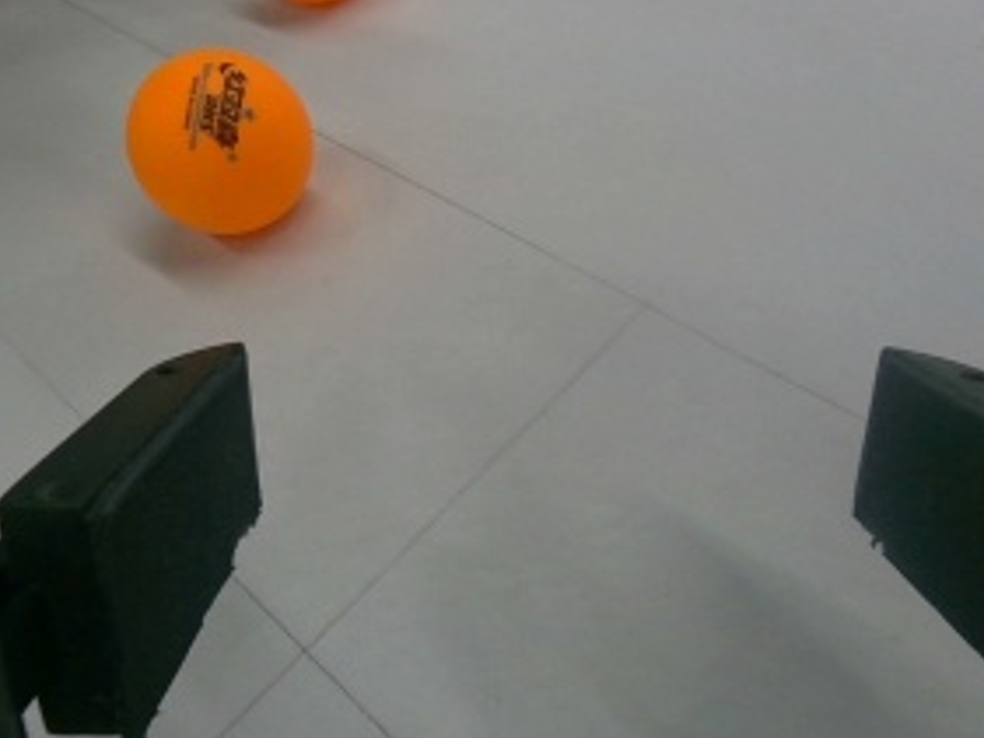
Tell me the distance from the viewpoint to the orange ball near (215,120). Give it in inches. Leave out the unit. 6.1
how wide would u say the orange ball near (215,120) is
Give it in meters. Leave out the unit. 0.037
